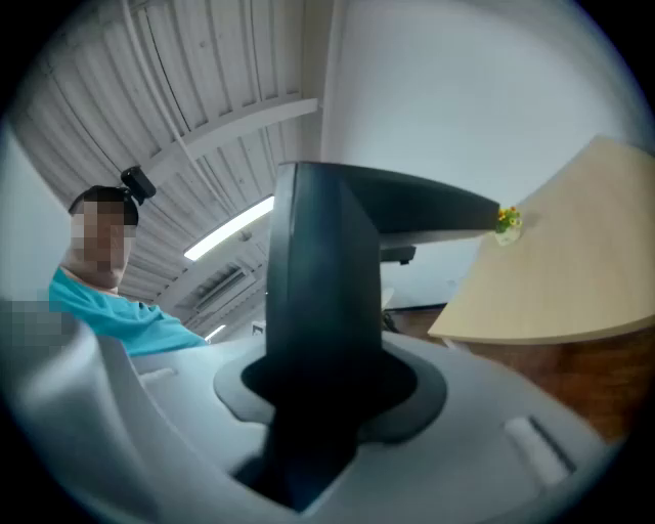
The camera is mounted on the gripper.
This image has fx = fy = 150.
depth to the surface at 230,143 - 1.15 metres
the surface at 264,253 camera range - 3.30 metres
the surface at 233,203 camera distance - 1.74 metres
